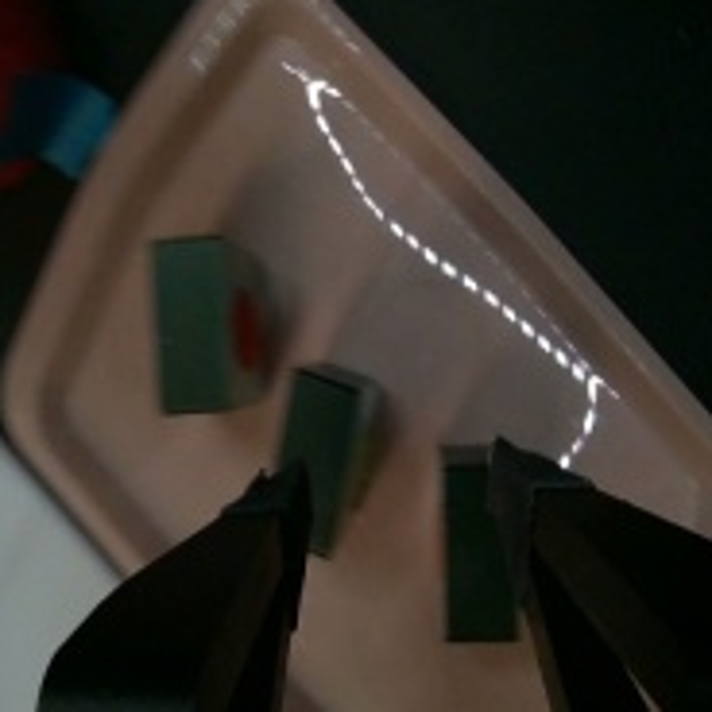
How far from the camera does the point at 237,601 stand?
0.087 m

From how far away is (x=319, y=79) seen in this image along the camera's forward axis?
0.226m

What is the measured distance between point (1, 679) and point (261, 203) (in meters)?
0.181

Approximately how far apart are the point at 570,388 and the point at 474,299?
42mm

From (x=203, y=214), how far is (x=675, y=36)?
0.174 m

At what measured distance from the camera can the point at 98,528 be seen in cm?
23.4

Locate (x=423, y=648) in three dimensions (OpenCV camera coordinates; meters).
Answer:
(0.025, 0.082, 0.220)

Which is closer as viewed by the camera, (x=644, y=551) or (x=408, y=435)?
(x=644, y=551)

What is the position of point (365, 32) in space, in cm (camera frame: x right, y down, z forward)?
(0.4, -8.7, 22.4)

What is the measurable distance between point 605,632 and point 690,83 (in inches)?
6.90

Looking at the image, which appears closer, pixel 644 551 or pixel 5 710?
pixel 644 551

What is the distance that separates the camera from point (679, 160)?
20.8cm

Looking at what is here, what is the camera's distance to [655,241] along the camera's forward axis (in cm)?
20.9

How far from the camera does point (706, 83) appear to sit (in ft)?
0.680

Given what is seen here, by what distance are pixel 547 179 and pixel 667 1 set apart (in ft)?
0.195

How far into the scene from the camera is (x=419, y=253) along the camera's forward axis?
22.1 cm

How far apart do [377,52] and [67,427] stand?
0.160 m

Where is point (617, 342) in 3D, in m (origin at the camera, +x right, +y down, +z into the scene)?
(0.091, -0.003, 0.209)

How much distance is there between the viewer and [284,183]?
22.8 cm

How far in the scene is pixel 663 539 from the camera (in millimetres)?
90
